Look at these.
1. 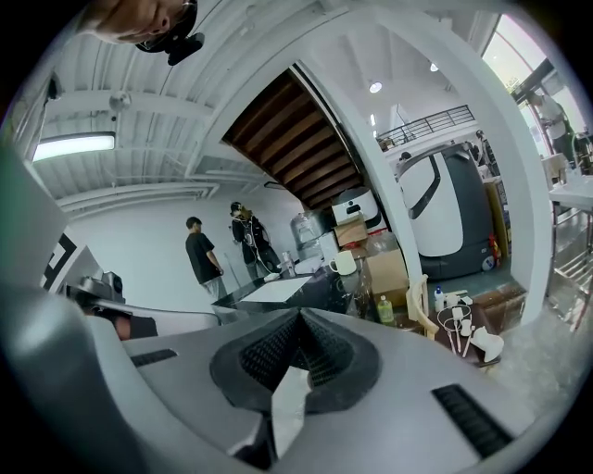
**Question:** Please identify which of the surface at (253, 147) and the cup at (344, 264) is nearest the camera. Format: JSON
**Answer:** {"result": "cup at (344, 264)"}

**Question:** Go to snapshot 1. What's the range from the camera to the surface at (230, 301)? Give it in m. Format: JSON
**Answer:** {"result_m": 0.92}

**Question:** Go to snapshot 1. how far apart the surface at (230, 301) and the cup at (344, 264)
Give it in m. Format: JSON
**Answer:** {"result_m": 0.85}

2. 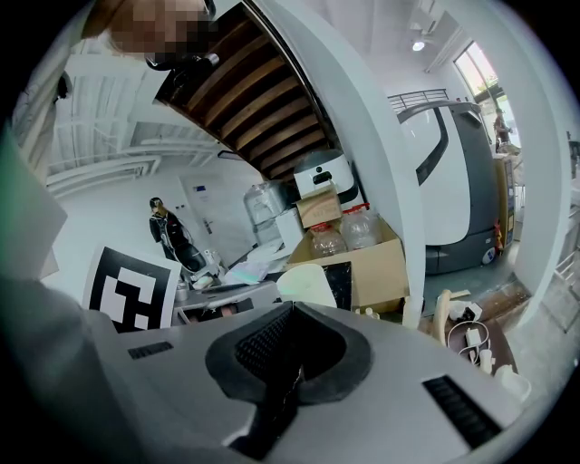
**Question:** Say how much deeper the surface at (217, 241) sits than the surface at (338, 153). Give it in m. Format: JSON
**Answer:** {"result_m": 1.53}

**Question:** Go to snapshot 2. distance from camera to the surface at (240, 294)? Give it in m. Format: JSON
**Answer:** {"result_m": 0.12}

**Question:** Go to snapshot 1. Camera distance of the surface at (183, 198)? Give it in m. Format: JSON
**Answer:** {"result_m": 2.29}

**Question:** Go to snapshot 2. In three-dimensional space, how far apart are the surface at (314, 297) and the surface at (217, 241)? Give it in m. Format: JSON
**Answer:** {"result_m": 2.96}

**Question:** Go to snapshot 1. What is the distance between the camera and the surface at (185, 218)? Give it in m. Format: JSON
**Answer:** {"result_m": 2.29}

